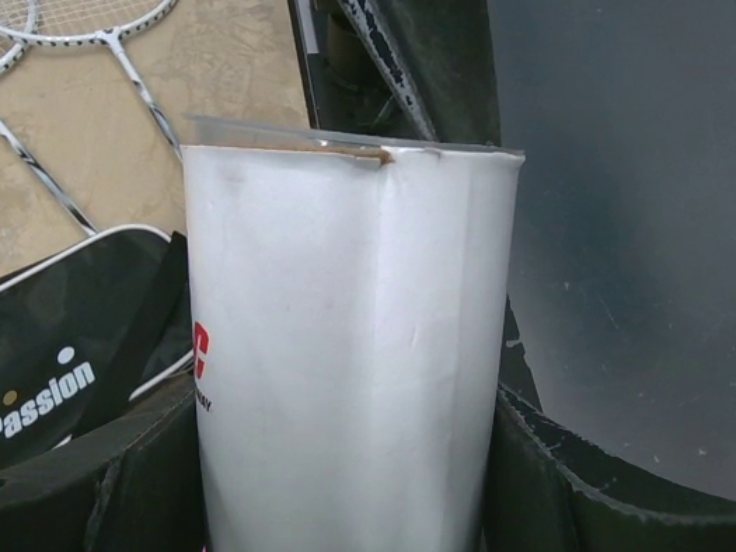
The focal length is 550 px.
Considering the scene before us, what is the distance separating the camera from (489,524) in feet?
0.38

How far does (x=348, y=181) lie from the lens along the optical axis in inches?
3.05

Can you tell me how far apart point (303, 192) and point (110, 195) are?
0.38 metres

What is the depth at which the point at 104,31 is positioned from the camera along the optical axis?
464 millimetres

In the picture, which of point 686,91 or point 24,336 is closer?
point 24,336

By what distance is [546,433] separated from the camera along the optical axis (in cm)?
9.7

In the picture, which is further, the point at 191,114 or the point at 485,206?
the point at 191,114

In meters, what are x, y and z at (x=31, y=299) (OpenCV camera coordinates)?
(-0.206, 0.014, 0.335)

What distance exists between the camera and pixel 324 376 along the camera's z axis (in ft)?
0.28

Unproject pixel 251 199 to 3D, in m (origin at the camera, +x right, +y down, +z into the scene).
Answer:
(-0.017, -0.011, 0.082)

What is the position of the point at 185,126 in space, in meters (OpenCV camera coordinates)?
(-0.146, -0.119, 0.441)

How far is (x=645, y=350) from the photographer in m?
0.38

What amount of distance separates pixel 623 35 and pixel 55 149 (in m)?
0.51

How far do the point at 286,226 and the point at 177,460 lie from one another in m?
0.06

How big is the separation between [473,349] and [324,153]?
41mm

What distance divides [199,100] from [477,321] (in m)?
0.42

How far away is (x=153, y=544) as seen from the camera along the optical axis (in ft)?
0.31

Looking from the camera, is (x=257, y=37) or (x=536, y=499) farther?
(x=257, y=37)

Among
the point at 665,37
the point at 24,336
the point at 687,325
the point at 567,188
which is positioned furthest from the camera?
the point at 665,37

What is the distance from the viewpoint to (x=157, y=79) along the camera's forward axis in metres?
0.46

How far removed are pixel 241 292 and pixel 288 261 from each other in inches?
0.41

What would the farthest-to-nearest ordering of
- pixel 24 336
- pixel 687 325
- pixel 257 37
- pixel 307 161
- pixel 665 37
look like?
pixel 665 37 > pixel 257 37 > pixel 687 325 > pixel 24 336 > pixel 307 161

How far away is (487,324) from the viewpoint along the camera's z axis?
0.313 ft
